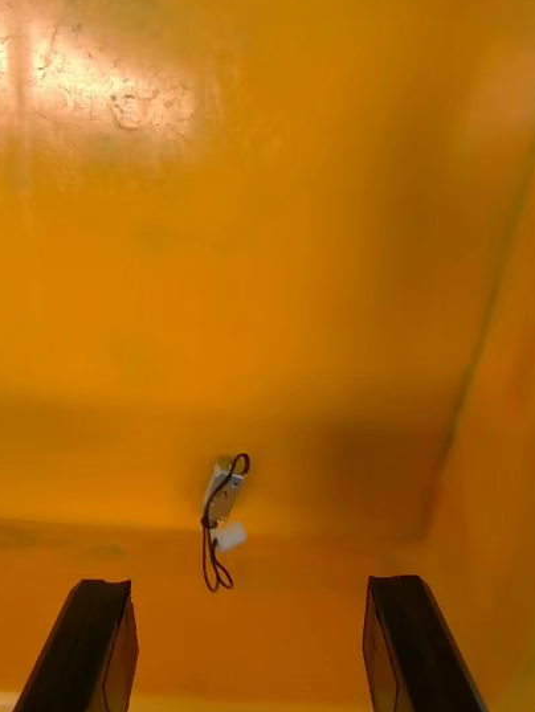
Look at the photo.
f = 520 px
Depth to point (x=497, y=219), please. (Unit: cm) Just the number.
17
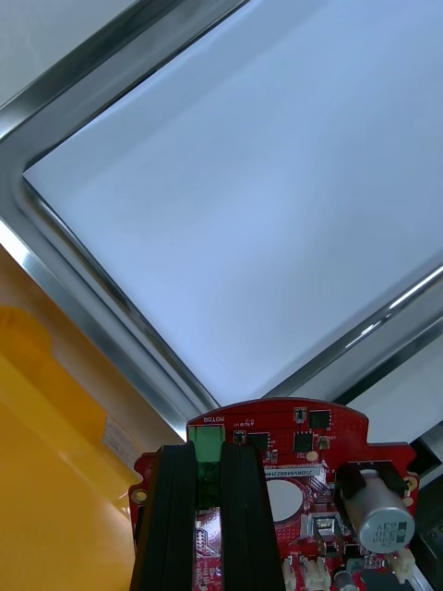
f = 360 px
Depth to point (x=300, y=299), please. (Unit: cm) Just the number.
25
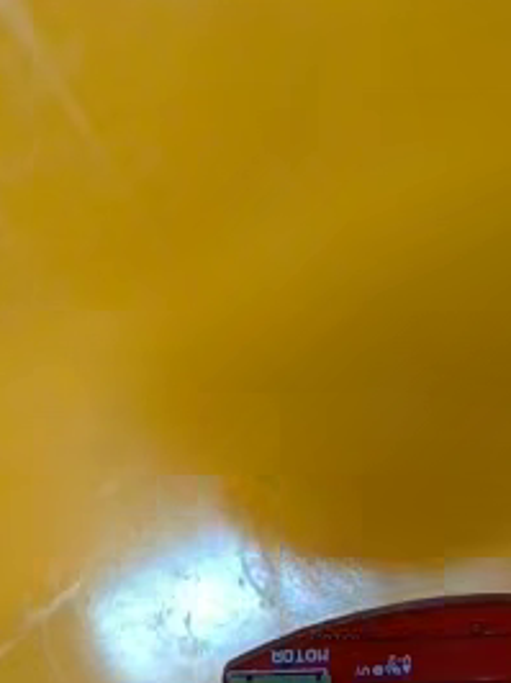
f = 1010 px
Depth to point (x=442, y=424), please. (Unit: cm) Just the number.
15
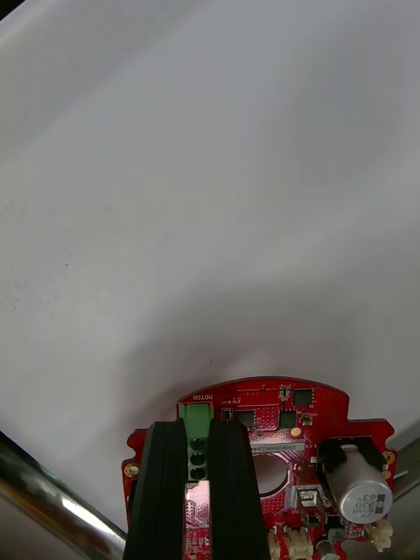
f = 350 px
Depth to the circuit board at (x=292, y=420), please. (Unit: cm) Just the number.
12
